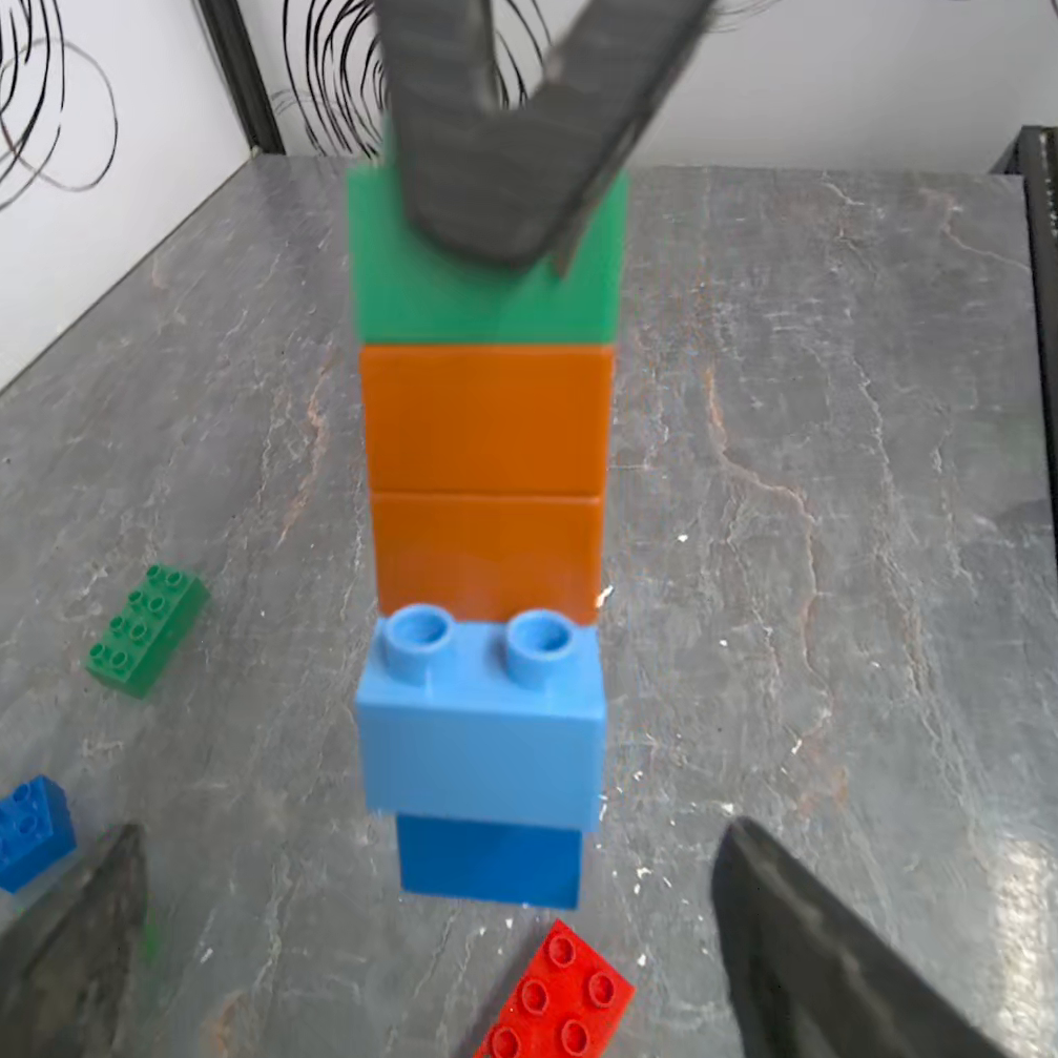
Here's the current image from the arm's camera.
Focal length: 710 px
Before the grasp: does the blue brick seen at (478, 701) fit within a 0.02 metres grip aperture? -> nope
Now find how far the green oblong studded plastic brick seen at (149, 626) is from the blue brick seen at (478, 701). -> Around 33.4 centimetres.
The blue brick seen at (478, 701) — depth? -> 8.8 centimetres from the camera.
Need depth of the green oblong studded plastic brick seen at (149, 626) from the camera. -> It's roughly 37.9 centimetres from the lens.
